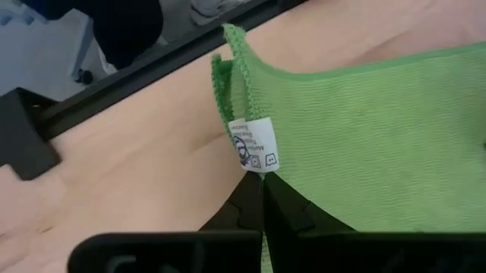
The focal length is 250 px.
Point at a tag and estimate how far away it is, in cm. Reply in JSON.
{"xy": [254, 144], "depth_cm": 10.1}
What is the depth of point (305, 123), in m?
0.159
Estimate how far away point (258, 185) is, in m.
0.088
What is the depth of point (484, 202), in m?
0.160
